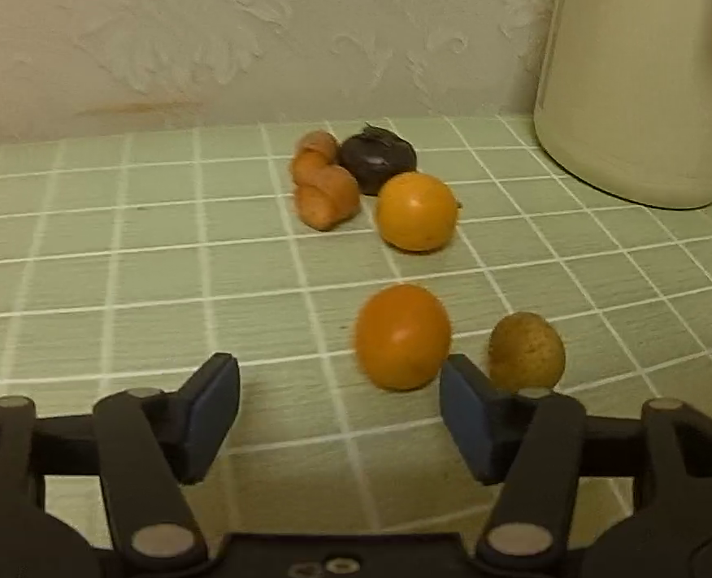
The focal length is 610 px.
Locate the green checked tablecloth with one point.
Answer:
(34, 258)

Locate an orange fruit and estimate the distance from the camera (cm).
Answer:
(401, 337), 18.0 cm

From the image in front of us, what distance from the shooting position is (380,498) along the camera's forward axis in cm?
15.9

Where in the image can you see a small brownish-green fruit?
(526, 352)

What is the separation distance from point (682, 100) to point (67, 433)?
0.977 ft

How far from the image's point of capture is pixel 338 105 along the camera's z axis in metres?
0.37

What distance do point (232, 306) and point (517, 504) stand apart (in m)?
0.16

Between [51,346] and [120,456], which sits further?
[51,346]

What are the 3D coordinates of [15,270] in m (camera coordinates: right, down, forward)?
(-0.139, -0.005, 0.219)

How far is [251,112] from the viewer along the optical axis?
35.4 cm

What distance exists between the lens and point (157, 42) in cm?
31.2

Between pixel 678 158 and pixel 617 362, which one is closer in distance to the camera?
pixel 617 362

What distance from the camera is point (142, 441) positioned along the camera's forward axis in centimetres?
8.7

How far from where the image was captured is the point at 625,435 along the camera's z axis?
9.5 centimetres

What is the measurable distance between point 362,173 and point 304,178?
0.03m

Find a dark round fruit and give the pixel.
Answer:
[379,161]

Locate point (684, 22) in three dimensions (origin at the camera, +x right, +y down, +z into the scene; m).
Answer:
(0.159, -0.123, 0.239)

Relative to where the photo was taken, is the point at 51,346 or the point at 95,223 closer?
the point at 51,346

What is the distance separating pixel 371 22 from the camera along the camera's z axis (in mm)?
339

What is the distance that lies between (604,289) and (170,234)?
183 millimetres

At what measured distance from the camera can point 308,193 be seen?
25.8 centimetres
